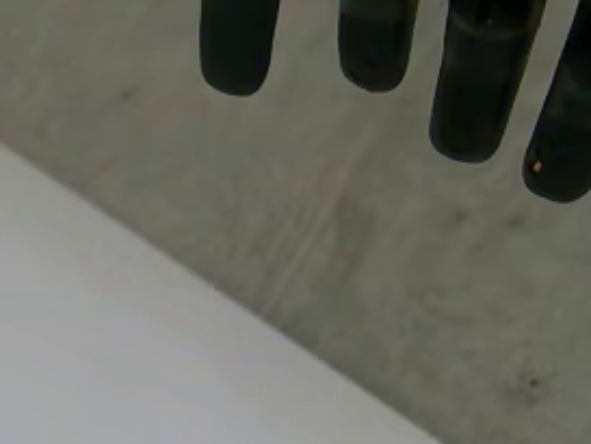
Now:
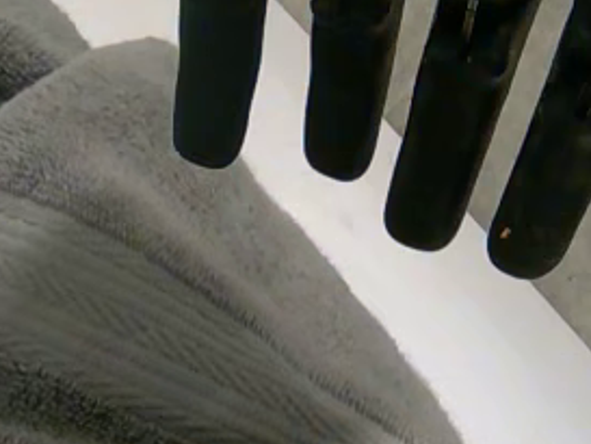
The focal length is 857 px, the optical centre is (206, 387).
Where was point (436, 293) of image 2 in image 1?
out of view
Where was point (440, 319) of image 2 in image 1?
out of view
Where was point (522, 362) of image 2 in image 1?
out of view
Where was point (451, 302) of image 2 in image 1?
out of view
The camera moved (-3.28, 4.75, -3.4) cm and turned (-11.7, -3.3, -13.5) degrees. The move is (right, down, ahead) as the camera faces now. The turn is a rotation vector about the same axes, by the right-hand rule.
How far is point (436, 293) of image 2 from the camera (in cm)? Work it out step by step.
In image 1: out of view, so can't triangulate
Depth ~ 51.8 cm
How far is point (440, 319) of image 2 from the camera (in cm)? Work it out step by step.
In image 1: out of view, so can't triangulate
Depth ~ 49.4 cm
